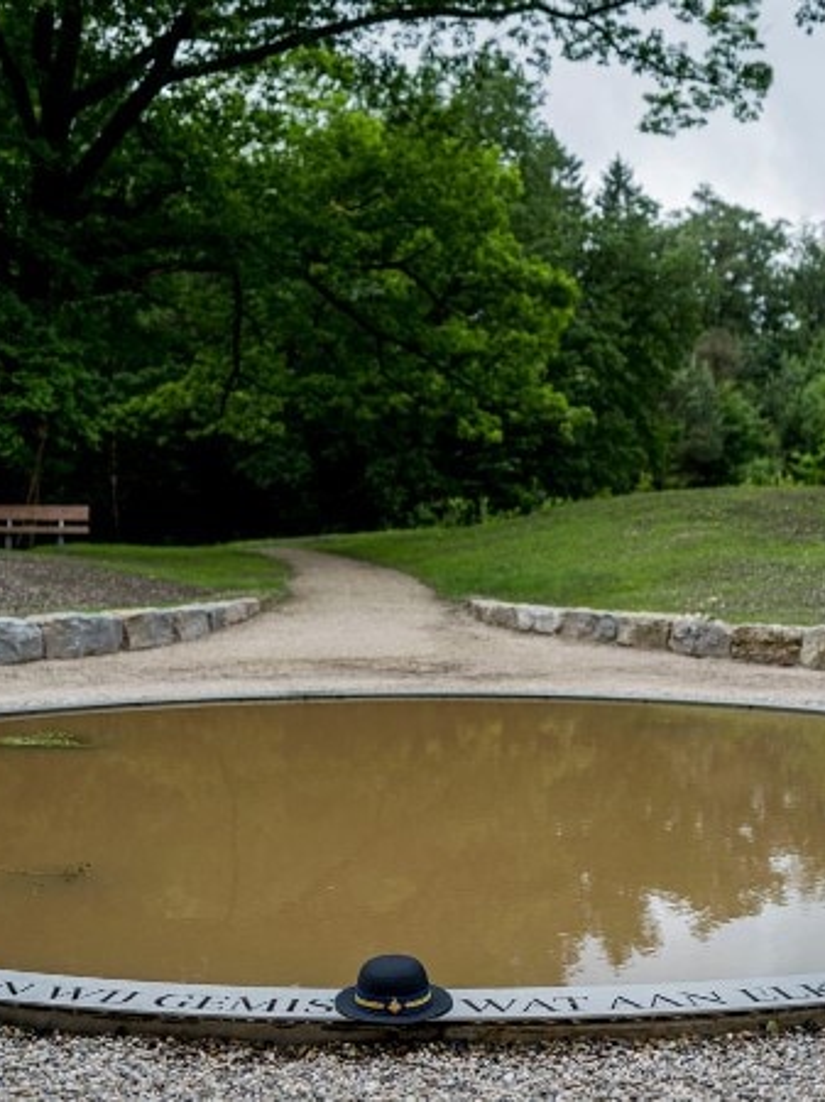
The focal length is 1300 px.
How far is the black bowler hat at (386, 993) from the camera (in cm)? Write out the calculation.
Edges: (334, 999), (452, 999)
Actual size ~ 27.1 cm
Size in pixels = 452 - 334 = 118 px
Depth = focal length * actual size / size in pixels = 1300 * 27.1 / 118 = 298.6 cm
